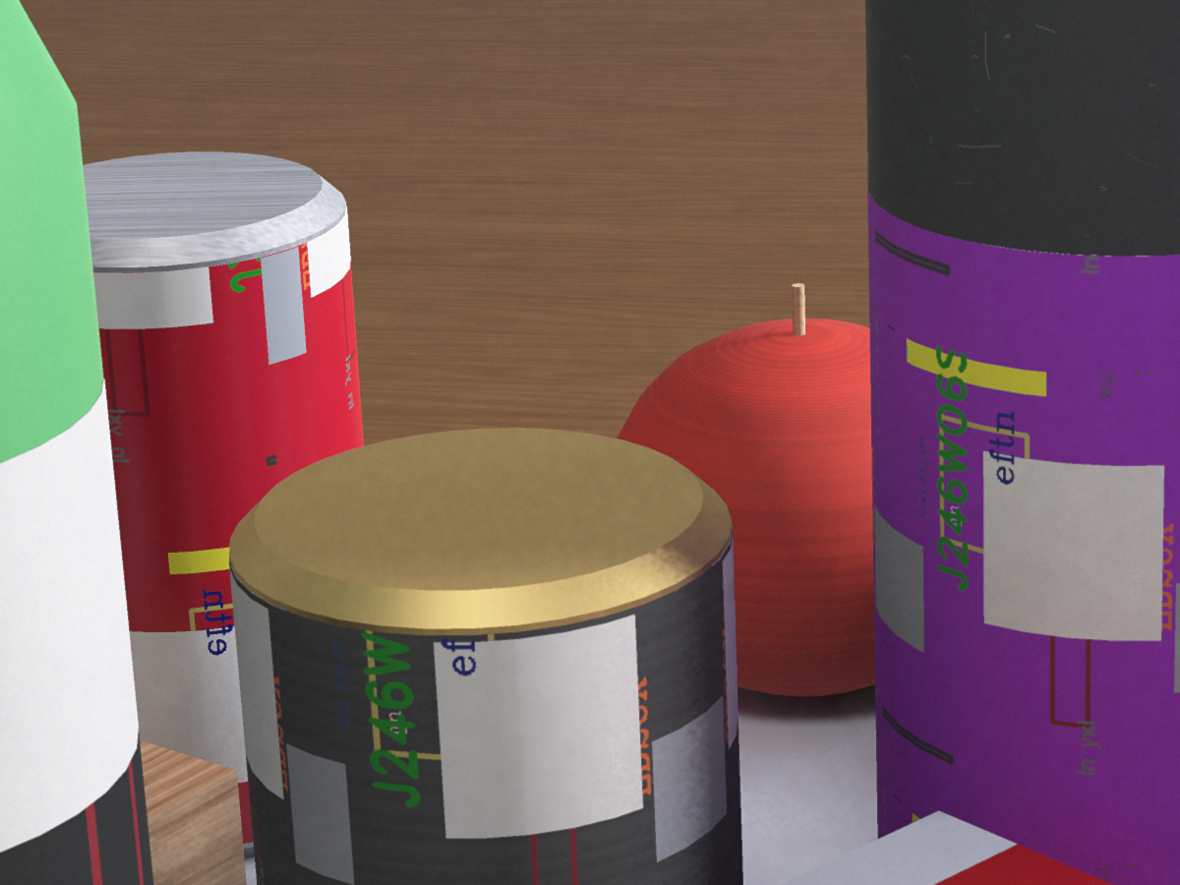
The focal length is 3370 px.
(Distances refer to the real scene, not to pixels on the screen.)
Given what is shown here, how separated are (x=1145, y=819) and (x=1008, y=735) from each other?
2.3cm

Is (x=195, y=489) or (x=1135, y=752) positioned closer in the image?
(x=1135, y=752)

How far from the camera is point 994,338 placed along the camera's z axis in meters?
0.473

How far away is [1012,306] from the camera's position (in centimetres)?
47.0

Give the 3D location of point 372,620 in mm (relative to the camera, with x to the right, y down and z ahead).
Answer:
(-30, 25, 465)

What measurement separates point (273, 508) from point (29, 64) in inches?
4.28

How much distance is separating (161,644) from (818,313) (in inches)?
92.63

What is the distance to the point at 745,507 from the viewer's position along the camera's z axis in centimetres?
65.1

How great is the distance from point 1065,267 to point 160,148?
3.164 meters

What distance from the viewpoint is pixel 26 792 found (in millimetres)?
416

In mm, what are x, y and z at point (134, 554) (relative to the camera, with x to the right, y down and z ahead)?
(-82, 20, 607)

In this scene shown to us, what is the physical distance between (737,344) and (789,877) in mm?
116

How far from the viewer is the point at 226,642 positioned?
614 millimetres

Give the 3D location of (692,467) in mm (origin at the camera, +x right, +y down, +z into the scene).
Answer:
(20, 5, 658)

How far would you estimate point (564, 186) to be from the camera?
3365 millimetres

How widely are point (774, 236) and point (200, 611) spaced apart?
8.466 feet

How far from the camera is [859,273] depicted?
304.7cm

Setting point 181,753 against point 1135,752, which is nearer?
point 1135,752

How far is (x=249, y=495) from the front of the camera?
0.606 metres

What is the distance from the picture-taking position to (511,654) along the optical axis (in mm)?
463
